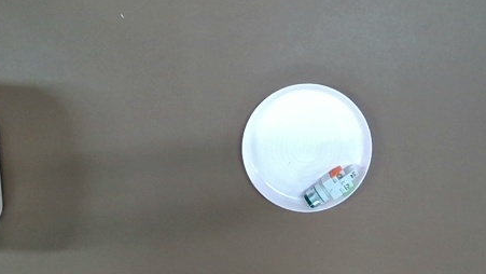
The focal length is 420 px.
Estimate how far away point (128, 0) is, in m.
0.582
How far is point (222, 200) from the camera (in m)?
0.627
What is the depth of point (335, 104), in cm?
59.3
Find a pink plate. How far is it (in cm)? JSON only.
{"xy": [291, 137], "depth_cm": 60.6}
